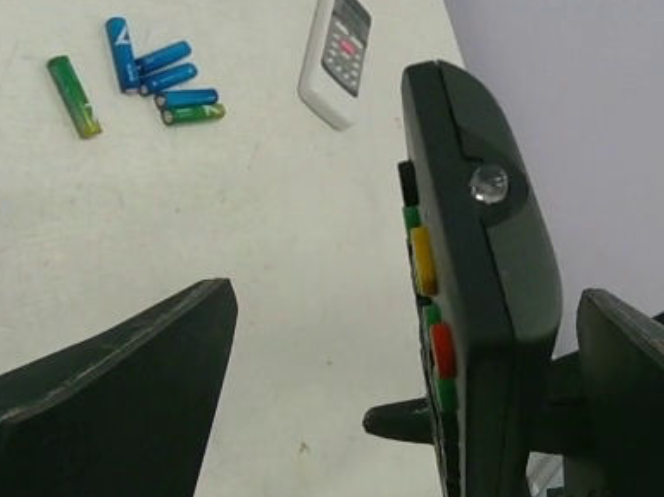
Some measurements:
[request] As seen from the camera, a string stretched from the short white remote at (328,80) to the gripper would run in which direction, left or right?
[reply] right
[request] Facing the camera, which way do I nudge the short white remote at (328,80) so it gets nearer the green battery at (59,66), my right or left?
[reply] right
